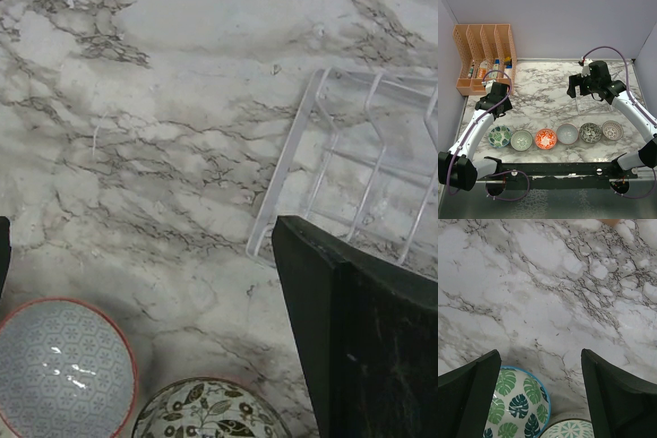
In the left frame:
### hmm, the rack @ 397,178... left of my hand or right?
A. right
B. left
A

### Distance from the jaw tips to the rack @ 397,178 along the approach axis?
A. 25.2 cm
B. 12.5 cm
B

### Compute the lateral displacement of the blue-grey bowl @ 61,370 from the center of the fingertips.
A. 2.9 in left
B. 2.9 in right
A

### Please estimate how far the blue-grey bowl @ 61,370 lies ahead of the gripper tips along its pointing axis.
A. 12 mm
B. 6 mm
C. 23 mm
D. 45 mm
C

